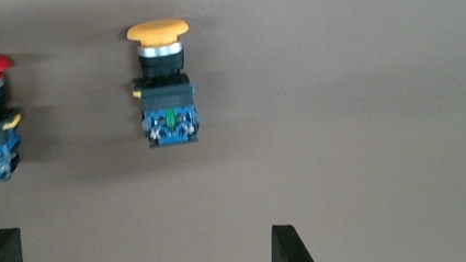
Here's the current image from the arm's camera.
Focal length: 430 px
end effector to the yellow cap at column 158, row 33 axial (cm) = 10.9
